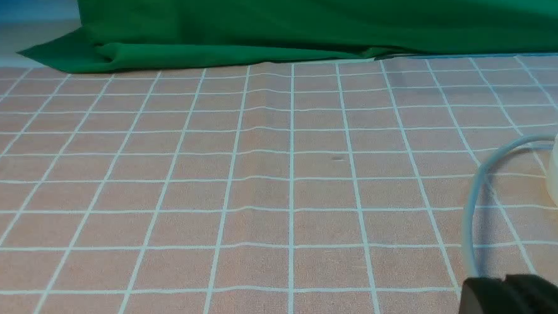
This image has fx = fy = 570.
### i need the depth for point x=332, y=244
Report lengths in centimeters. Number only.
37

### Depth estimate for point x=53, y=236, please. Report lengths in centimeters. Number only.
38

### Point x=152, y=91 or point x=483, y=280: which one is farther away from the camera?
point x=152, y=91

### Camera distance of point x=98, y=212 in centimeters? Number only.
40

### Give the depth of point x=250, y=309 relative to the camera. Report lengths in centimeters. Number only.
32

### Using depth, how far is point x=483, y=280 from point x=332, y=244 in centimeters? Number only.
26

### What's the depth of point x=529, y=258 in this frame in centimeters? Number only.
35

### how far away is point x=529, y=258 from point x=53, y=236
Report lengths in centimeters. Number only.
31

